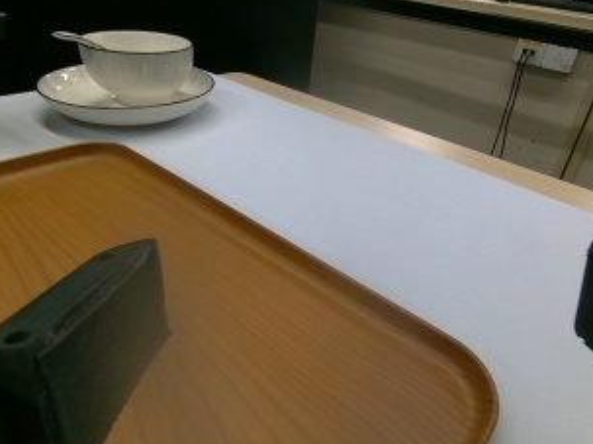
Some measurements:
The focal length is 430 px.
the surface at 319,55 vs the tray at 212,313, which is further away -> Probably the surface at 319,55.
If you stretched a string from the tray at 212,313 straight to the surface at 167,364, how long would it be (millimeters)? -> I'd say 37mm.
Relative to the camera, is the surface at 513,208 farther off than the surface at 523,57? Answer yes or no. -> No.
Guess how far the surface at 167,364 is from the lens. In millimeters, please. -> Roughly 206mm.
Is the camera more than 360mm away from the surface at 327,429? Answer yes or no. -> No.
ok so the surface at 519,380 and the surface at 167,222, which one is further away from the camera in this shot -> The surface at 167,222 is more distant.
